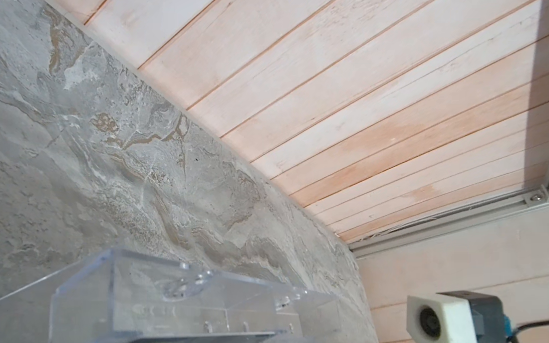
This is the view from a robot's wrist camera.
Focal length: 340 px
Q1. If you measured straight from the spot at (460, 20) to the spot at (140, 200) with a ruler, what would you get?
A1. Roughly 37.7 cm in a straight line.

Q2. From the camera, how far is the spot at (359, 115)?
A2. 50.3 cm from the camera.

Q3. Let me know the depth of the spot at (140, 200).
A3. Estimated at 24.2 cm.

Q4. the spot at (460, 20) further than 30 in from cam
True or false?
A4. false

